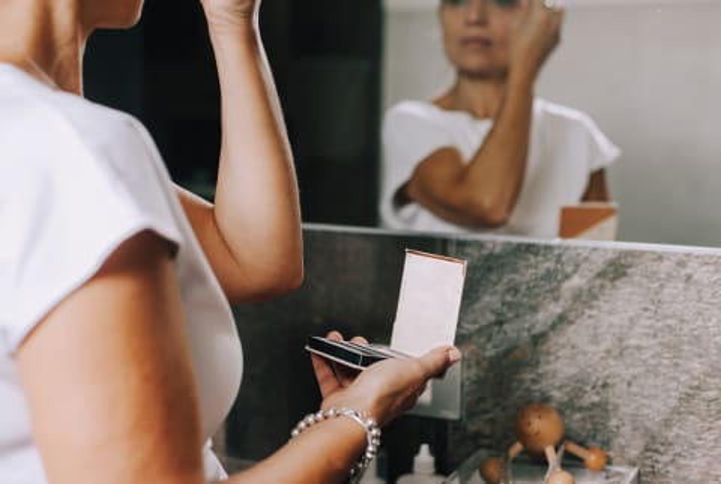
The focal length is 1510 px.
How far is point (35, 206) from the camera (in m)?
1.05
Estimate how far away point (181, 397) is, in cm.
106.6
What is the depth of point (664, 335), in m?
1.68
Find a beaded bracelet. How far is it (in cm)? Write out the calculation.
Location: (356, 418)
Edges: (308, 414), (377, 448)
Span in pixels = √((377 − 308)² + (448 − 414)²) = 77 px
Real span ≈ 6.3 cm
Distance from the camera = focal length × real span ÷ span in pixels = 1510 × 6.3 ÷ 77 = 123.5 cm
